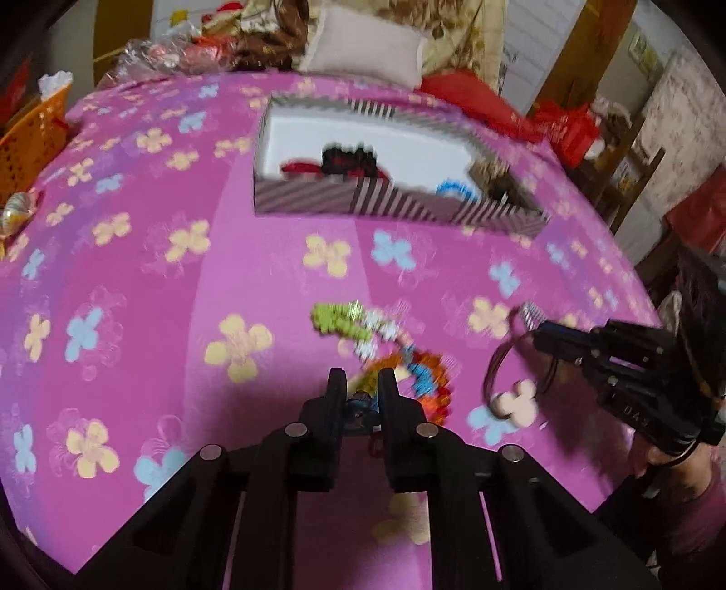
Q1. Depth-wise, pixel (157, 223) or pixel (186, 473): which comes first?
A1. pixel (186, 473)

Q2. Estimate depth: pixel (201, 308). In cm, please. Number only.
A2. 15.2

Q3. How far do you reckon pixel (157, 223) is from pixel (317, 434), in cm? Number only.
A3. 21.1

Q4. How far off is pixel (299, 387) from pixel (251, 81), in cm? Number only.
A4. 61.5

Q5. Report the depth value at pixel (317, 434). In cm, please. Number only.
A5. 7.8

Q6. I'm trying to figure out if pixel (224, 220) or pixel (251, 81) is closer to the camera. Which?
A6. pixel (224, 220)

Q7. Guess how far pixel (299, 387) is from the lens. In cm, please. Number only.
A7. 14.4

